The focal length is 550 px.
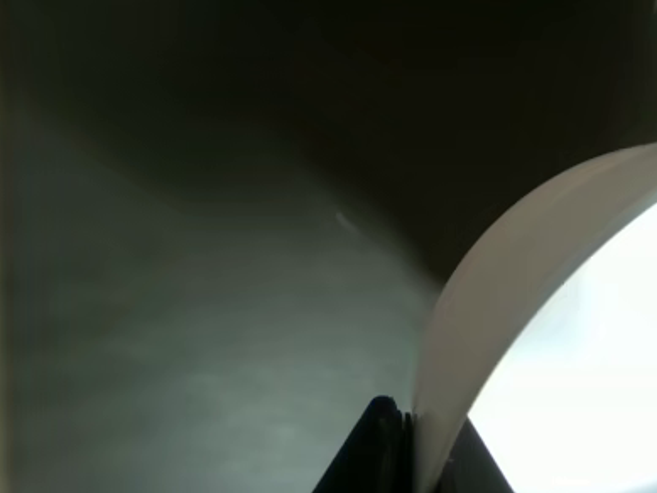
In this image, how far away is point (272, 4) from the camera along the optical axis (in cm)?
17.0

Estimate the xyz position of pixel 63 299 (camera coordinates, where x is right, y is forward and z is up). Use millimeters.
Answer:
(-80, 179, -16)

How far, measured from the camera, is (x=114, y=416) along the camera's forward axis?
186 mm

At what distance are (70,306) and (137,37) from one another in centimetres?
8.3

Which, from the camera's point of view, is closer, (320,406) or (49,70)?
(49,70)

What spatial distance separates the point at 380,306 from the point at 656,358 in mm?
90

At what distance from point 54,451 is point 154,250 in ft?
0.23

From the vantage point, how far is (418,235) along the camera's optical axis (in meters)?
0.18

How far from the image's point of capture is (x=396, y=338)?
0.619 feet

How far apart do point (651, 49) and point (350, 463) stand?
183 millimetres

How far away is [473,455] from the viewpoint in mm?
69

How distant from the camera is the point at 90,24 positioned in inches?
6.61

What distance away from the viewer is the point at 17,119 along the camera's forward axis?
0.560ft

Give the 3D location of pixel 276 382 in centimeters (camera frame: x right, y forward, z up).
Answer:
(-1.7, 18.8, -4.5)

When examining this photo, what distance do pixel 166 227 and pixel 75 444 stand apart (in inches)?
2.97

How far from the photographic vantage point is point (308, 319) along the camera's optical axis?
0.19m

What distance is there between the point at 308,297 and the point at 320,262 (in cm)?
1.2

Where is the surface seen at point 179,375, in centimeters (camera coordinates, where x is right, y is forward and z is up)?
(-4.7, 18.5, -4.2)

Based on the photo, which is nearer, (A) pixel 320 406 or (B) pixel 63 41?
(B) pixel 63 41

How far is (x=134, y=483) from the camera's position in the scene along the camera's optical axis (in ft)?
0.62
